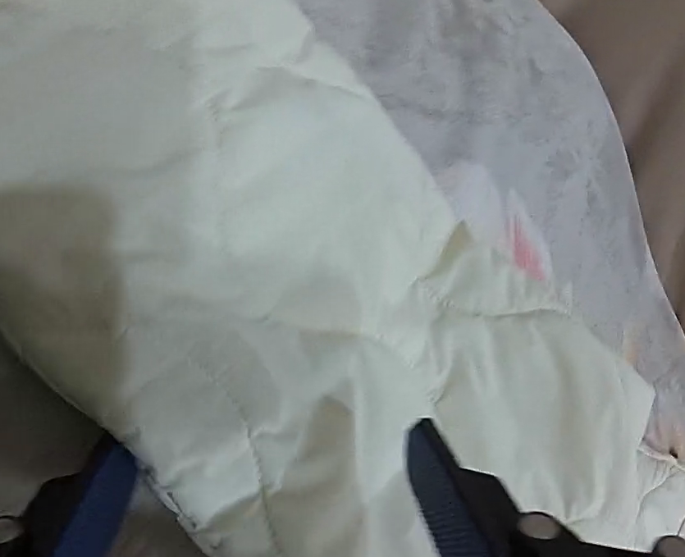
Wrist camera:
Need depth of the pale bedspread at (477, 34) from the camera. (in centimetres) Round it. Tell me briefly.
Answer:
About 29 centimeters.
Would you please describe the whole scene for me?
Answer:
A pale, creamy quilted fabric with stitched seams and wrinkles is spread diagonally across the view. Beside it is a greyish surface with a soft printed pattern that includes a touch of pink, and there is plain brownish material at the upper right. Two dark gripper fingers with blue ridged pads reach in from the bottom.
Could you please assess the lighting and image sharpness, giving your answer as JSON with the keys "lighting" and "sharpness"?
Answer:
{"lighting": "dim and soft, with a shadow on the left", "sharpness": "somewhat soft"}
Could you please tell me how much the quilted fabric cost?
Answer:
I'm afraid the photo can't show what the quilted fabric cost.
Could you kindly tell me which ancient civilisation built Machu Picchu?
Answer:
Machu Picchu was built by the Inca civilisation in the 15th century.
